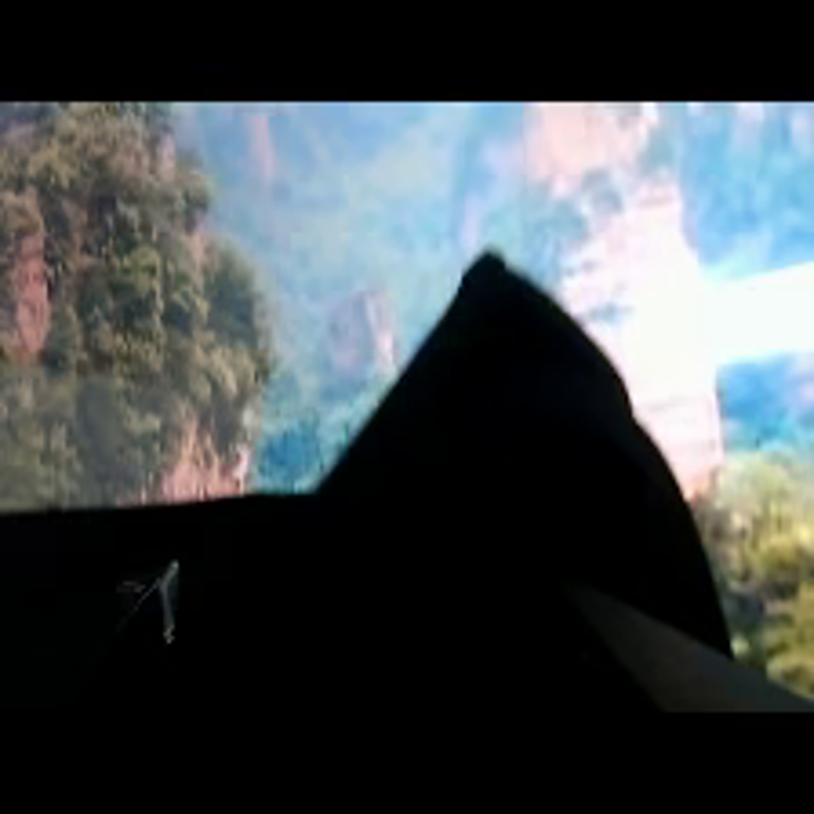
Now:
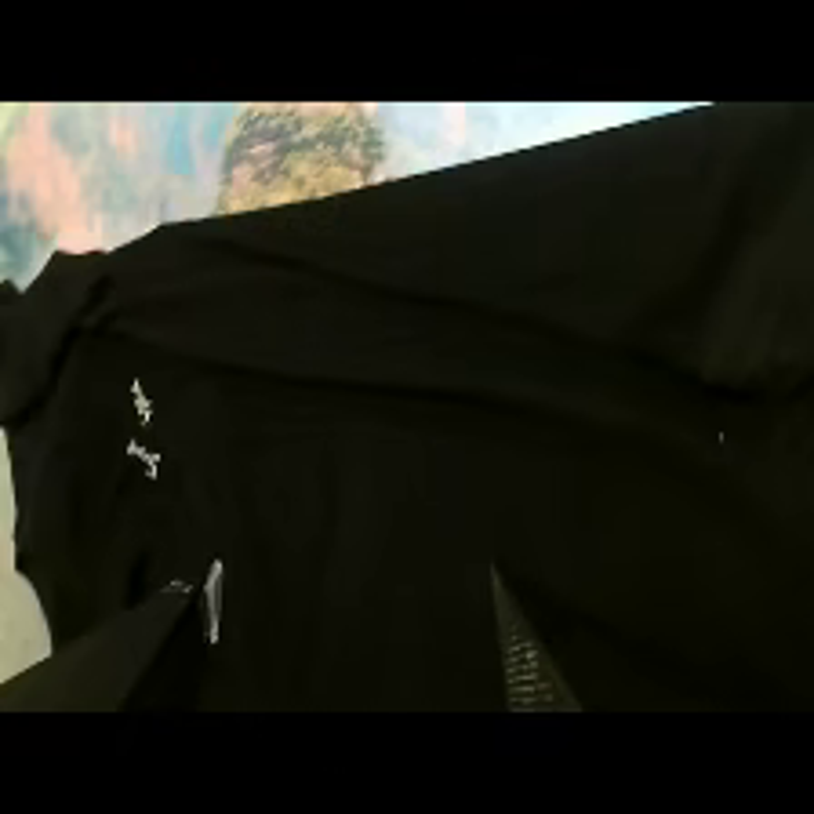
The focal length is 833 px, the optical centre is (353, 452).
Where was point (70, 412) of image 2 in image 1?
out of view
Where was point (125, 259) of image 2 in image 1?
out of view
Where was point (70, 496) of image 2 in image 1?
out of view
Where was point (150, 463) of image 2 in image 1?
out of view
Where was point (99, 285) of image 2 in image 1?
out of view
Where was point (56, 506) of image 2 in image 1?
out of view
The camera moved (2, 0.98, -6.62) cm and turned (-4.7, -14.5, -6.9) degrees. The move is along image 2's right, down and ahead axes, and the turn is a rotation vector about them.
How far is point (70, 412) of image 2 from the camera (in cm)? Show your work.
Match in image 1: out of view, so can't triangulate
Depth by eye ≈ 57.7 cm
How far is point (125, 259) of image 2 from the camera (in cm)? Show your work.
Match in image 1: out of view, so can't triangulate
Depth by eye ≈ 54.5 cm
